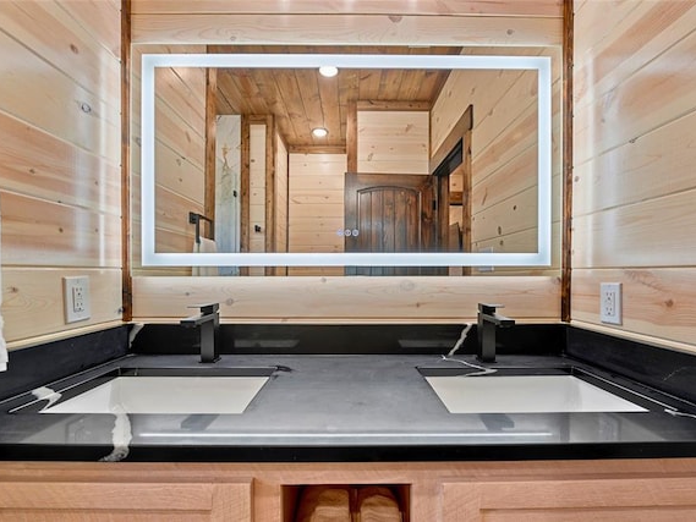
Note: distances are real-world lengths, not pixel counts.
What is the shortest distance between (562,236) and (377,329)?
0.69 metres

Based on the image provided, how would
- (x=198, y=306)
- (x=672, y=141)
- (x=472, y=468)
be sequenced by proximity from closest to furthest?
(x=472, y=468)
(x=672, y=141)
(x=198, y=306)

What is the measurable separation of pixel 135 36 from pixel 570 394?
5.82ft

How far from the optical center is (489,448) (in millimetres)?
617

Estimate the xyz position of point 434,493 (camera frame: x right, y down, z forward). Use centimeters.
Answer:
(15, 40, 64)

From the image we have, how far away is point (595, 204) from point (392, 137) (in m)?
0.67

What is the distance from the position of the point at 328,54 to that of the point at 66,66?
76cm

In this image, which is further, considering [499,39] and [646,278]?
[499,39]

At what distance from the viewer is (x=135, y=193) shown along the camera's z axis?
1271 millimetres

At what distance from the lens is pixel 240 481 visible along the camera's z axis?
25.0 inches

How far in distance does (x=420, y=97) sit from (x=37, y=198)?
3.82 ft

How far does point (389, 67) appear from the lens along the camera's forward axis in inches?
51.0

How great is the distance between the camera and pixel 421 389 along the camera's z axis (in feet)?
2.89

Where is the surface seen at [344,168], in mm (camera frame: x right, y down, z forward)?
(-12, -324, 1302)

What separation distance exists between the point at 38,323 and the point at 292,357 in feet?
2.17

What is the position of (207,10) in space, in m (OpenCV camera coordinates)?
(-0.47, -0.84, 1.25)

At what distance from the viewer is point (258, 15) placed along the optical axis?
4.13 ft

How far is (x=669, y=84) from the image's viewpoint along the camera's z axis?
839mm

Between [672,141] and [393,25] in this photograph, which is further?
[393,25]

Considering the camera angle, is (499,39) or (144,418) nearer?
(144,418)

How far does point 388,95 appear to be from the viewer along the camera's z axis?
1320 mm

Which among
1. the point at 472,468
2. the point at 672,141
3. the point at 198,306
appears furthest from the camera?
the point at 198,306

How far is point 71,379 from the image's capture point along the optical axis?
0.97m
